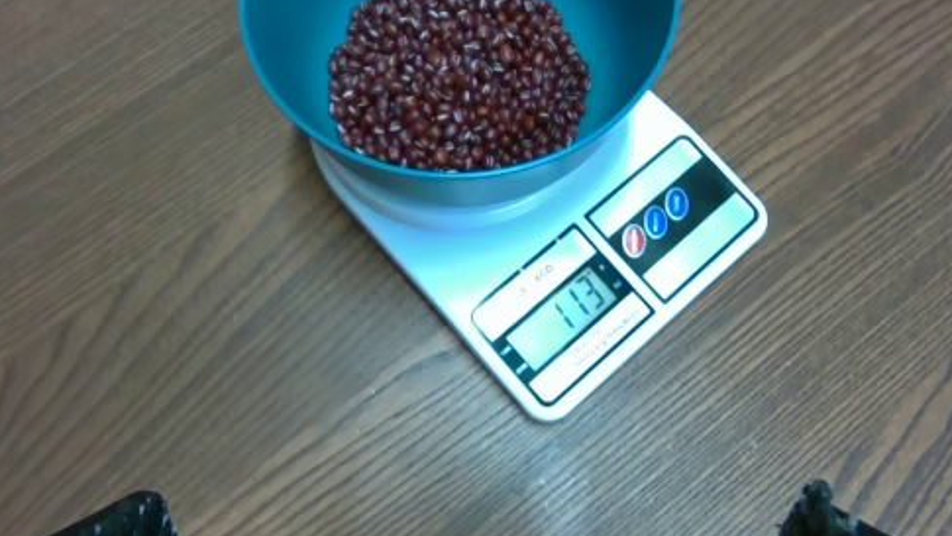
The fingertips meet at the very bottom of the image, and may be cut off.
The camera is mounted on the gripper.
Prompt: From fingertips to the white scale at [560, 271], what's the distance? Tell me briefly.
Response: The gap is 20.5cm.

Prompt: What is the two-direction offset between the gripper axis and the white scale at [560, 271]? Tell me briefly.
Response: The gripper should go 3.3cm to the right and 4.3cm down.

